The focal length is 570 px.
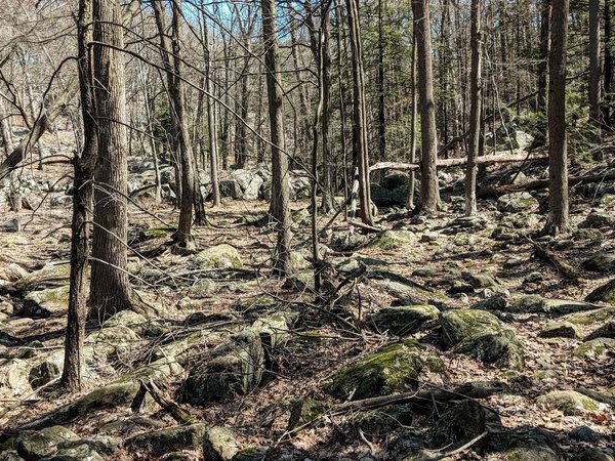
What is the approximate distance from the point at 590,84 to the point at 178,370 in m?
17.6

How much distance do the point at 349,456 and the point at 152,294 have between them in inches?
255

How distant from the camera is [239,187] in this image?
88.5 ft

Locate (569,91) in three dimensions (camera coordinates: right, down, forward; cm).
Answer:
(858, -455, 1869)

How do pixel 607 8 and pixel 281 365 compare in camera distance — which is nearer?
pixel 281 365

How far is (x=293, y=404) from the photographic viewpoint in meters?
5.25

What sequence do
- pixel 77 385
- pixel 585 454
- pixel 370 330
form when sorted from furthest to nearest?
pixel 370 330 > pixel 77 385 > pixel 585 454

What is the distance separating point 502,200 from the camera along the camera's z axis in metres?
16.5

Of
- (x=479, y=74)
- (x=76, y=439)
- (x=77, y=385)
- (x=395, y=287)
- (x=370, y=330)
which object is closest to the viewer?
(x=76, y=439)

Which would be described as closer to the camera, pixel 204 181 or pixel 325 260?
pixel 325 260

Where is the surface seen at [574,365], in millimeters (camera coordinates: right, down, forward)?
(2644, 1335, 5645)

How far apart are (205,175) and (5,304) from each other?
19835 mm

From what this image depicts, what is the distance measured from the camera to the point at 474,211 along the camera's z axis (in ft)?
50.4

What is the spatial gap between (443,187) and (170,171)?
15.8m

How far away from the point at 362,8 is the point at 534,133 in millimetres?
8292

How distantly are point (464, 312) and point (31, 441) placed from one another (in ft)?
15.2

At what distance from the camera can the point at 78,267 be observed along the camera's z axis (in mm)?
5344

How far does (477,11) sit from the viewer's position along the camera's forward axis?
1362 centimetres

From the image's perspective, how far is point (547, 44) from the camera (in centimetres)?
1823

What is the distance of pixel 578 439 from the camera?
4023mm

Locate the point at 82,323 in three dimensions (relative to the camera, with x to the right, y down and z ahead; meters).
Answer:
(-2.20, 0.91, 5.58)

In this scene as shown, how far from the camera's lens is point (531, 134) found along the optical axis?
25909mm

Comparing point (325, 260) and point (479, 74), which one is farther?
point (479, 74)
